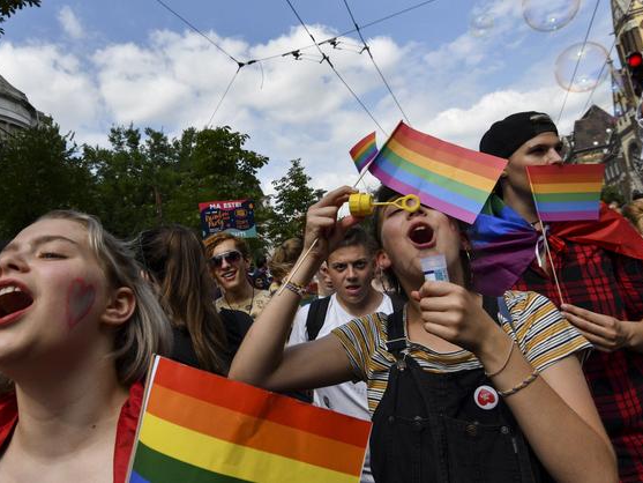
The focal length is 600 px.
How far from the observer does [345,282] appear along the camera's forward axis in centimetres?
364

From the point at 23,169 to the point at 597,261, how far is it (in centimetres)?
2251

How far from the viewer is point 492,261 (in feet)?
6.38

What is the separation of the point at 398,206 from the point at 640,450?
1.18 m

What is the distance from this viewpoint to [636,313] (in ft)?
7.25

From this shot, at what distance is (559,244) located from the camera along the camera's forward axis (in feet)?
7.55

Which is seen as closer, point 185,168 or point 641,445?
point 641,445

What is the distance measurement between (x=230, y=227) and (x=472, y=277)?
57.2ft

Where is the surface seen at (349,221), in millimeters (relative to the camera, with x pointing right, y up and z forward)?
(87, 63, 1884)

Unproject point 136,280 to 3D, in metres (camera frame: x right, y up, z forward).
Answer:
(-0.61, -0.13, 1.97)

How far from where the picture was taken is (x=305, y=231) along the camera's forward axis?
1.89 metres

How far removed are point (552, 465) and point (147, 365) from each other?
116 centimetres

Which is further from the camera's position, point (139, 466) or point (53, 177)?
point (53, 177)

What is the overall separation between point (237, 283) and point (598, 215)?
3009 mm

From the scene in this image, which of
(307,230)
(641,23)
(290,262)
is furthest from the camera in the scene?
(641,23)

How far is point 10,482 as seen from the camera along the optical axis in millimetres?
1597

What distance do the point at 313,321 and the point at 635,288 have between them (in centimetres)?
180

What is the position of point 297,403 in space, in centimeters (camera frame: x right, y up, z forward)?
(-5, -35, 130)

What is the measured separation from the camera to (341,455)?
134 centimetres

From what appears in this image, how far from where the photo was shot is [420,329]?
1.73m

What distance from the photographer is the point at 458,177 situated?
166 cm

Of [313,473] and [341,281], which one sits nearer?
[313,473]

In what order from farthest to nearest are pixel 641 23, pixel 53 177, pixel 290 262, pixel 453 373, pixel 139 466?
pixel 641 23
pixel 53 177
pixel 290 262
pixel 453 373
pixel 139 466
